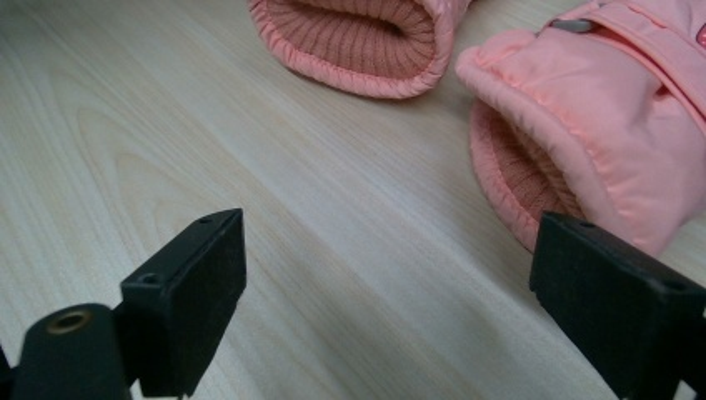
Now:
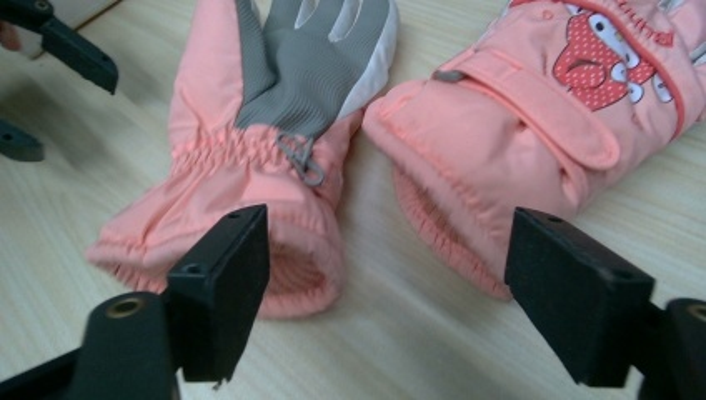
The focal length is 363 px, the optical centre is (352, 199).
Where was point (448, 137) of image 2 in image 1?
[580, 91]
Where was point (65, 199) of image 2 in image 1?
[82, 118]
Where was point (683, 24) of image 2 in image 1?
out of view
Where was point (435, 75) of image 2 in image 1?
[553, 24]
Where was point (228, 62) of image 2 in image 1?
out of view
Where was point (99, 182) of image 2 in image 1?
[123, 105]
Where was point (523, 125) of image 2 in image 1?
[665, 92]
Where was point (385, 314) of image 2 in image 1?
[452, 294]
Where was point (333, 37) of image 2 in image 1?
out of view
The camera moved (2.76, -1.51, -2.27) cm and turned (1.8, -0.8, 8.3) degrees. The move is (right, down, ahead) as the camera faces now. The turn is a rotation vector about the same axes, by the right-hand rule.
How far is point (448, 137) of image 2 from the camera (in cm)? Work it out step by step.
In image 1: (580, 91)
Lens distortion: small
Without the rotation = (580, 91) rotated by (-1.8, 0.8, -8.3) degrees = (568, 70)
Parallax in x = 568 − 448 = 120 px
Pixels from centre = 568 − 352 = 216 px
Depth = (focal length × move right − pixels from centre × move ahead) / parallax = (363 × 2.76 − 216 × (-2.27)) / 120 = (1001.88 − (-490.32)) / 120 = 1492.2 / 120 = 12.4 cm
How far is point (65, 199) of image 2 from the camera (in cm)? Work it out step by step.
In image 1: (82, 118)
Lens distortion: small
Without the rotation = (82, 118) rotated by (-1.8, 0.8, -8.3) degrees = (83, 169)
Parallax in y = 169 − 199 = -30 px
Pixels from centre = 169 − 199 = -30 px
Depth = (focal length × move down − pixels from centre × move ahead) / parallax = (363 × (-1.51) − (-30) × (-2.27)) / (-30) = (-548.13 − 68.1) / (-30) = -616.23 / (-30) = 20.5 cm
